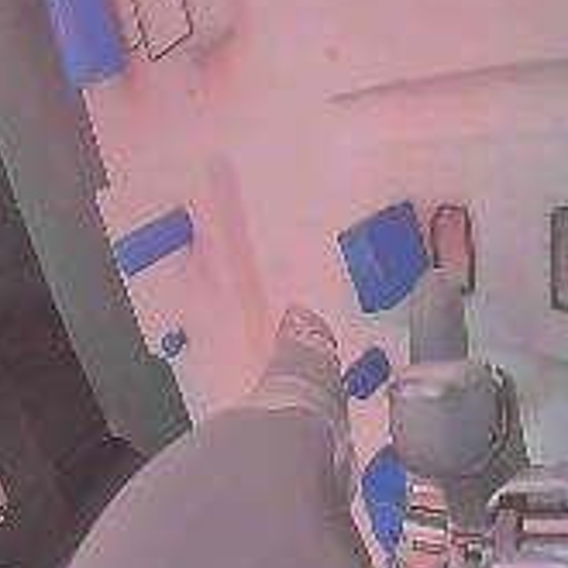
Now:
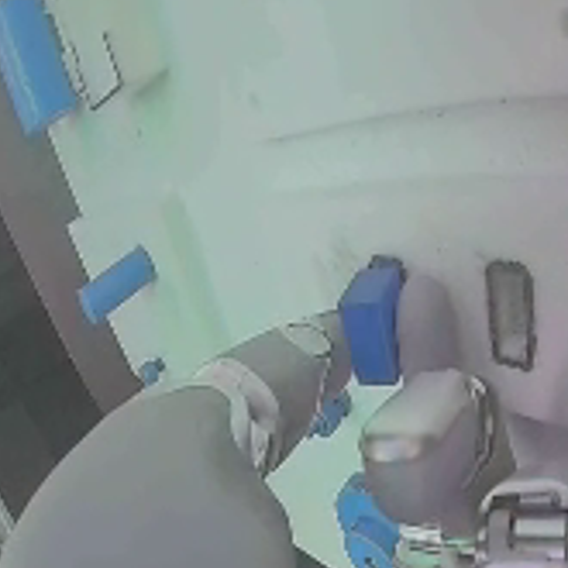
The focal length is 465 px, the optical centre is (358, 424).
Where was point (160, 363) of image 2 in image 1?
[182, 334]
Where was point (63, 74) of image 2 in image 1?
[116, 30]
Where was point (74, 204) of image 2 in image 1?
[102, 174]
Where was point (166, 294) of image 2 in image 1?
[202, 257]
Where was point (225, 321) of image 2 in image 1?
[263, 287]
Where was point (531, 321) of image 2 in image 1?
out of view
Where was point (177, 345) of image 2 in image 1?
[203, 313]
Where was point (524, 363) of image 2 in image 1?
out of view
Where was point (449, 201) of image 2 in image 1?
[520, 152]
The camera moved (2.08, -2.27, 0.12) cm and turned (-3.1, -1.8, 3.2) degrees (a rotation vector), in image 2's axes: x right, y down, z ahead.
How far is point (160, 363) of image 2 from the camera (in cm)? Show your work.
Same point in image 1: (182, 334)
Lens distortion: too large to triangulate
Depth by eye ≈ 27.4 cm
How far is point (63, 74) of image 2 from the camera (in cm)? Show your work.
Same point in image 1: (116, 30)
Lens distortion: too large to triangulate
Depth by eye ≈ 18.4 cm
